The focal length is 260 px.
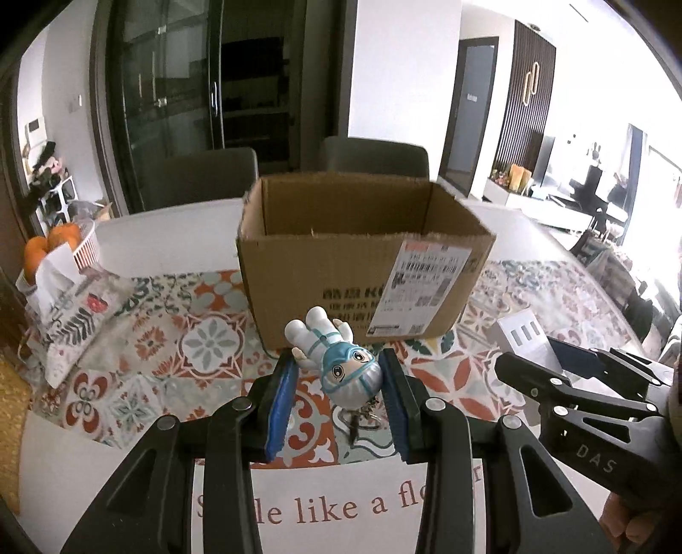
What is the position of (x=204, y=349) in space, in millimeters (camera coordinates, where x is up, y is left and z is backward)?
(-74, 164, -287)

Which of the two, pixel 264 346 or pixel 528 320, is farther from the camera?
pixel 264 346

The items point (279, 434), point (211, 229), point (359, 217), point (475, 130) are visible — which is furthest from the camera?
point (475, 130)

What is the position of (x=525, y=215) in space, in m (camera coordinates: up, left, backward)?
(0.251, -0.632, -0.694)

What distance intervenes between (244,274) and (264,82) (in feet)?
10.067

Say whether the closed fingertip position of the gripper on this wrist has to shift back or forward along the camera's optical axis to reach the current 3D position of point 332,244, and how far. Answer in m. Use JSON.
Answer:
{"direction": "forward", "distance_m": 0.073}

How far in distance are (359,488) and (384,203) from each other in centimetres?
33.7

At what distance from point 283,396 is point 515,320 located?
156 millimetres

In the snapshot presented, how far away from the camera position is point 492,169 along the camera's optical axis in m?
2.252

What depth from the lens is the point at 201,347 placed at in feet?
0.952

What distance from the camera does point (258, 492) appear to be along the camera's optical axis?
177 millimetres

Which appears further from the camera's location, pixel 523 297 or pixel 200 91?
pixel 200 91

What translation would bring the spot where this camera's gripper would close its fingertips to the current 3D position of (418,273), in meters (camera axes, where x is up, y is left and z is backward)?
(0.050, -0.076, -0.107)

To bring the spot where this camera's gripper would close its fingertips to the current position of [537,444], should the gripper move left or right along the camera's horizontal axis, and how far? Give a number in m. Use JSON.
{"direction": "right", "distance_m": 0.062}

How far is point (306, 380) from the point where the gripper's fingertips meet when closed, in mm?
158

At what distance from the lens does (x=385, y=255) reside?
0.717 feet

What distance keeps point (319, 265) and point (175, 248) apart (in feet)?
1.263

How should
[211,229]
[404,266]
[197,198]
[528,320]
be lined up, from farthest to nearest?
[197,198] → [211,229] → [404,266] → [528,320]

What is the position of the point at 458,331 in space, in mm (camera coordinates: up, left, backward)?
(-57, -167, -332)

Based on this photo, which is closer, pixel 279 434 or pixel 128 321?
pixel 279 434

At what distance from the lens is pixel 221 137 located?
4.015 feet

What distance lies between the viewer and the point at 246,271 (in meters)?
0.211

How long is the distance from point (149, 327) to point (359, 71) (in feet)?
4.689

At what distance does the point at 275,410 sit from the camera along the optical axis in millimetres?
80

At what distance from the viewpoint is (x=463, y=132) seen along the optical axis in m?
2.887

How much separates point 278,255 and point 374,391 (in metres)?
0.138

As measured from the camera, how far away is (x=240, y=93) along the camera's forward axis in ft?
7.207
